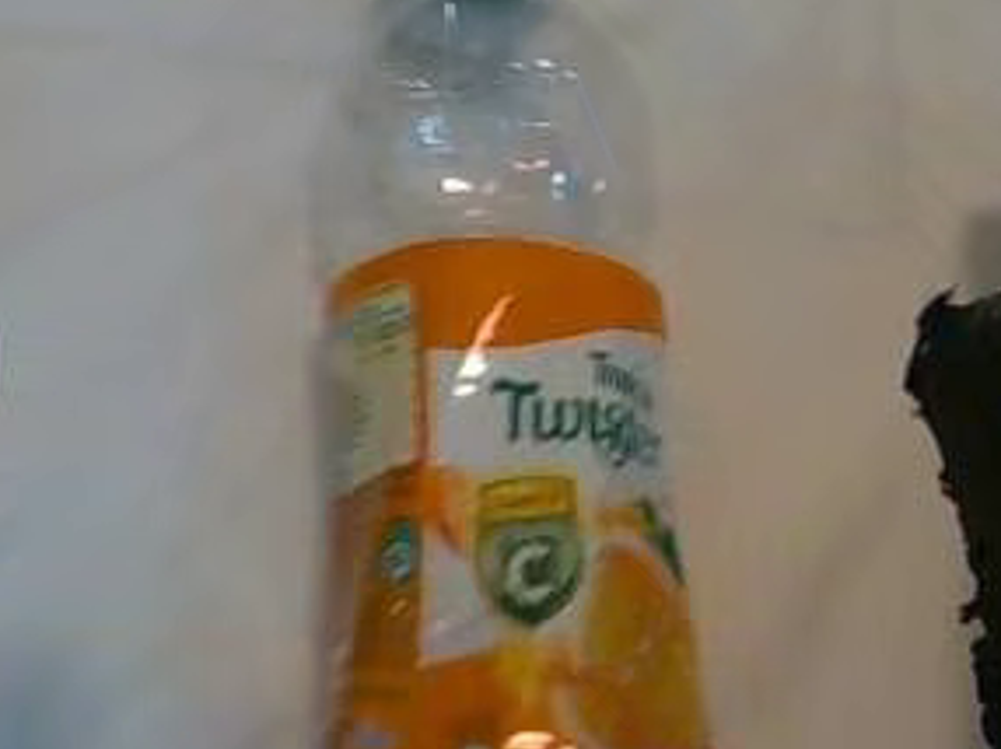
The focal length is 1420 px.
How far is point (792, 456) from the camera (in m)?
0.259
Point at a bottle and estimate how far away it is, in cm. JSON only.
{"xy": [512, 743], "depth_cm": 18.7}
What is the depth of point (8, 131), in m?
0.277
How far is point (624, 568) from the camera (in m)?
0.203
